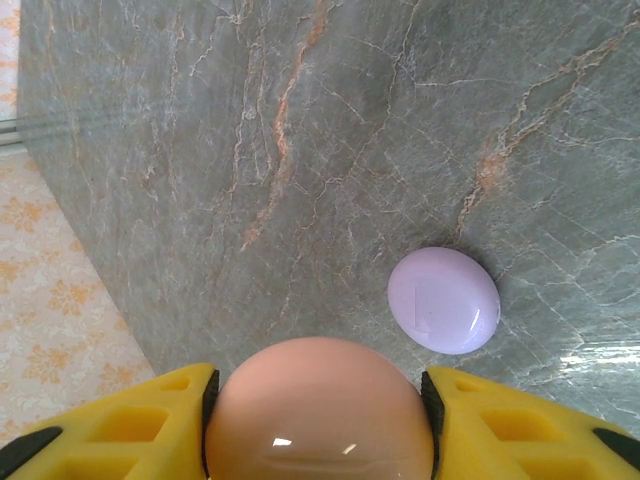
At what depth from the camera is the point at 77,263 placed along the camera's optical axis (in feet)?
1.964

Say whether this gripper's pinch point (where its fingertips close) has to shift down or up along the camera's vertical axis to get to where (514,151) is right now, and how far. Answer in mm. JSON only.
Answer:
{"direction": "up", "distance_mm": 66}

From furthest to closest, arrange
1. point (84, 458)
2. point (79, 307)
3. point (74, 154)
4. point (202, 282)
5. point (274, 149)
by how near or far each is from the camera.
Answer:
point (79, 307)
point (74, 154)
point (202, 282)
point (274, 149)
point (84, 458)

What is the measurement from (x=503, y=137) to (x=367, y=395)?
111 mm

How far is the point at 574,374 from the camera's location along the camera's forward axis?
15.8 centimetres

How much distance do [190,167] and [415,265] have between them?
19.1cm

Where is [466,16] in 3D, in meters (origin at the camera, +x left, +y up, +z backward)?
(-0.050, 0.077, -0.135)

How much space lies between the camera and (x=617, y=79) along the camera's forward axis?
0.116 metres

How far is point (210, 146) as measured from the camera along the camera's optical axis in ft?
0.852

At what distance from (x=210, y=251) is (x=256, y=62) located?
158 millimetres

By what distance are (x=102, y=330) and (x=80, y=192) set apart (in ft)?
0.783

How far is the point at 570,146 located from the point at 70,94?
1.393 feet

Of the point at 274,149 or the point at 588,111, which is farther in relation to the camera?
the point at 274,149

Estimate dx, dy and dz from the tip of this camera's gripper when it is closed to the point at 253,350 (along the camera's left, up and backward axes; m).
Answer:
(0.060, -0.060, -0.234)

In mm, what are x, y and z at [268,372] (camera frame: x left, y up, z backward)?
(11, -27, -78)

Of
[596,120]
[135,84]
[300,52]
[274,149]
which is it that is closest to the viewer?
[596,120]

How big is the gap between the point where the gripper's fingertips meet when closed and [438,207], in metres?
0.102

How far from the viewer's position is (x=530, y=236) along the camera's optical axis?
0.149m

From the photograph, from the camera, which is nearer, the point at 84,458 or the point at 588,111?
the point at 84,458

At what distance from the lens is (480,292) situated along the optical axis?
154 mm

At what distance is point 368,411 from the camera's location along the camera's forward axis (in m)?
0.073

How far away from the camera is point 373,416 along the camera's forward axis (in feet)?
0.240

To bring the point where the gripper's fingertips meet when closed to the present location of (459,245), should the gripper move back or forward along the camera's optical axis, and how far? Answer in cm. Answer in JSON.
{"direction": "forward", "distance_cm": 7.6}

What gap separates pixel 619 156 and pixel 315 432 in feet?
0.406

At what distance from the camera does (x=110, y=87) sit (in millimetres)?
318

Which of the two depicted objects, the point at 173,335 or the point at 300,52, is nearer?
the point at 300,52

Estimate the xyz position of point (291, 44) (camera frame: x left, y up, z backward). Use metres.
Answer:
(0.016, 0.093, -0.187)
